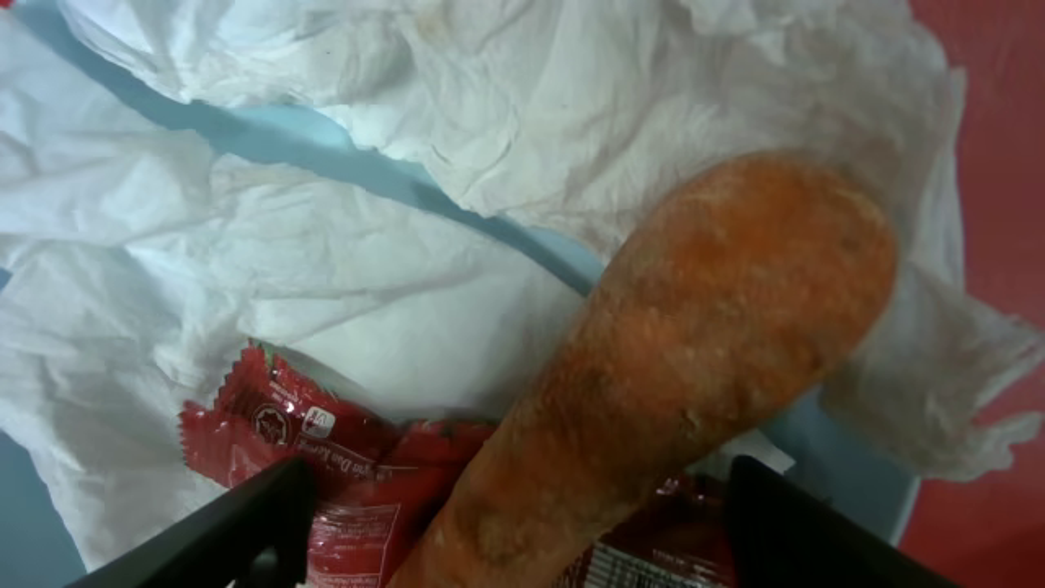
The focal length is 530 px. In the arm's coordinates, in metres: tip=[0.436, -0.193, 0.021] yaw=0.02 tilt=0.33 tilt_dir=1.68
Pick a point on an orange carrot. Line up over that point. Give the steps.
Orange carrot: at (702, 360)
Spot straight below the gripper: (518, 483)
Offset right in the image ≈ 0.027 m
Offset up in the image ≈ 0.027 m
Image right, in the arm's axes = (cos(yaw), sin(yaw)) = (cos(0.02), sin(0.02)) = (1.000, 0.020)
Image up, in the arm's axes = (-sin(yaw), cos(yaw)) = (-0.020, 1.000)
Move = offset right × image right + offset up × image up = 0.027 × (1.000, 0.020) + 0.027 × (-0.020, 1.000) = (0.026, 0.028) m
Goal = tip + move = (0.436, -0.193) + (0.026, 0.028) = (0.462, -0.165) m
Length of the move = √(0.026² + 0.028²) = 0.038 m
Lined up already (within 0.02 m)? 0.038 ≥ 0.02, so no
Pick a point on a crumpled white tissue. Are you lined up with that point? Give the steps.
Crumpled white tissue: at (329, 245)
Spot straight below the gripper: (518, 483)
Offset right in the image ≈ -0.038 m
Offset up in the image ≈ 0.041 m
Image right, in the arm's axes = (cos(yaw), sin(yaw)) = (cos(0.02), sin(0.02)) = (1.000, 0.020)
Image up, in the arm's axes = (-sin(yaw), cos(yaw)) = (-0.020, 1.000)
Move = offset right × image right + offset up × image up = -0.038 × (1.000, 0.020) + 0.041 × (-0.020, 1.000) = (-0.039, 0.040) m
Goal = tip + move = (0.436, -0.193) + (-0.039, 0.040) = (0.397, -0.153) m
Length of the move = √((-0.039)² + 0.040²) = 0.056 m
Lined up (within 0.02 m)? 0.056 ≥ 0.02, so no
